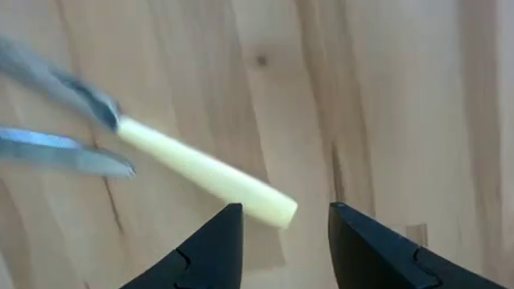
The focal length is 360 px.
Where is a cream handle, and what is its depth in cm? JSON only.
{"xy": [268, 205], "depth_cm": 20.1}
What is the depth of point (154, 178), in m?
0.210
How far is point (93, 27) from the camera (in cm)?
19.0
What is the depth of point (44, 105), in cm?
20.1
